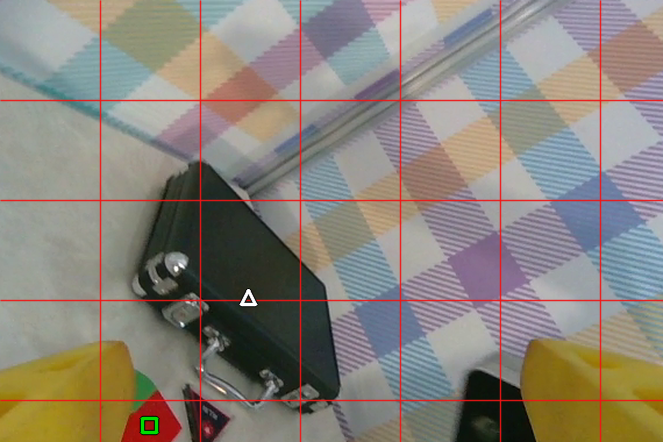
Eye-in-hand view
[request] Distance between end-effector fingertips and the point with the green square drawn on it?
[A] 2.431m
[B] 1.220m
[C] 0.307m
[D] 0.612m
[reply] C
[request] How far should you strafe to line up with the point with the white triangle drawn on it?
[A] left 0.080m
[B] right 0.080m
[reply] A
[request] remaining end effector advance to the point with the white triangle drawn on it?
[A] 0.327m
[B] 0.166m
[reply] A
